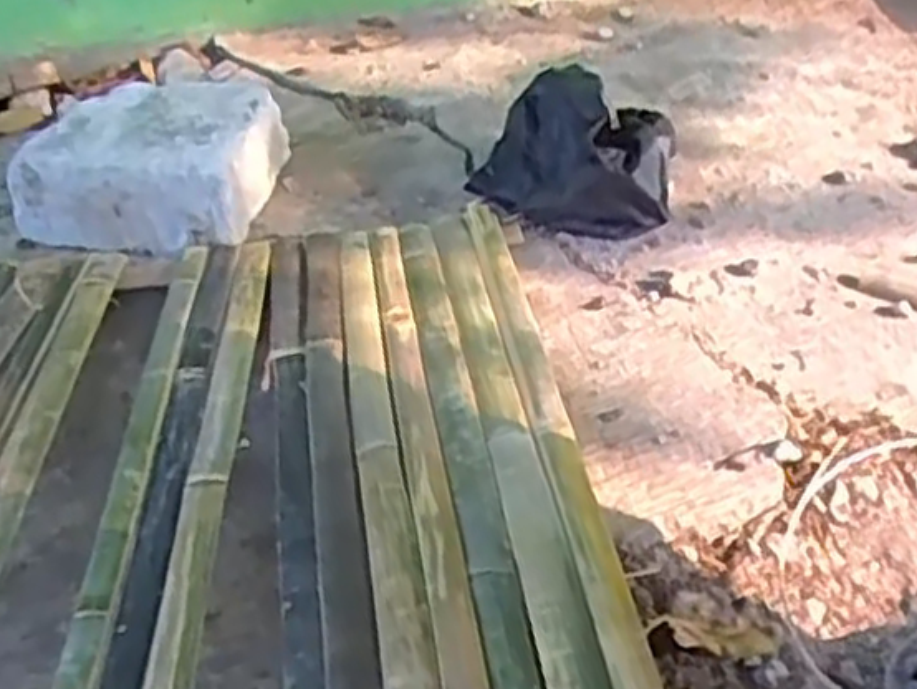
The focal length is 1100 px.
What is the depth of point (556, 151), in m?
0.965
